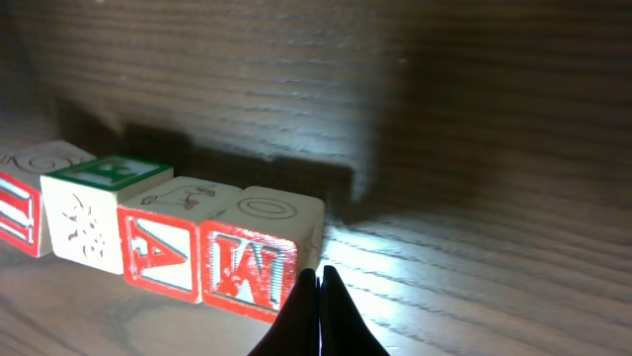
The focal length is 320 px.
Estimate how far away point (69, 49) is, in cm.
12.3
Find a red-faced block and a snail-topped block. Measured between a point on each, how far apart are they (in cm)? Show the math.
Red-faced block: at (262, 235), depth ~ 8.6 cm
Snail-topped block: at (161, 216), depth ~ 9.4 cm
Offset across the image ~ 3.1 cm
Depth offset = 9.4 - 8.6 = 0.8 cm
Distance = sqrt(offset across the image**2 + depth offset**2) = sqrt(3.1**2 + 0.8**2) = 3.2 cm
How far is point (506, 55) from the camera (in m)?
0.085
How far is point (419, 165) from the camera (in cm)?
9.9
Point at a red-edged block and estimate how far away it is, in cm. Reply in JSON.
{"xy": [249, 257], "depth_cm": 8.9}
